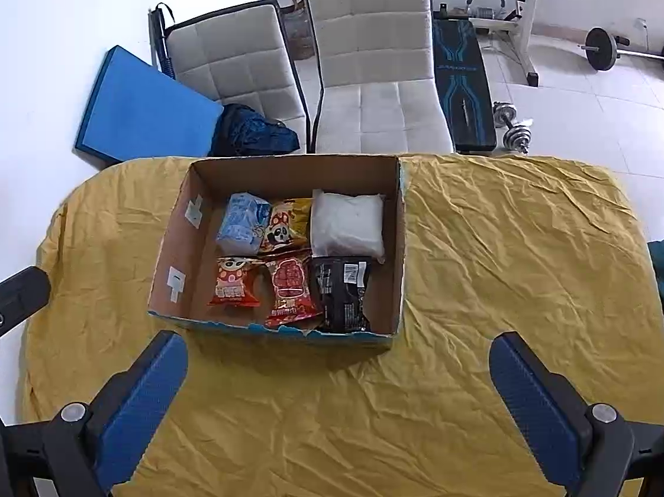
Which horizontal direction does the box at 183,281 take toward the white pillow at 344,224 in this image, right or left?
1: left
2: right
2: right

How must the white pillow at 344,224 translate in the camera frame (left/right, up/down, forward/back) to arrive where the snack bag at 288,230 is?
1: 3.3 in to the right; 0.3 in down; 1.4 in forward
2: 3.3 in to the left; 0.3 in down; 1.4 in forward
2: 3.3 in to the left; 0.3 in down; 1.4 in forward

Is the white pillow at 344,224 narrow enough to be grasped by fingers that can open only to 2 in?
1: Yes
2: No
2: No

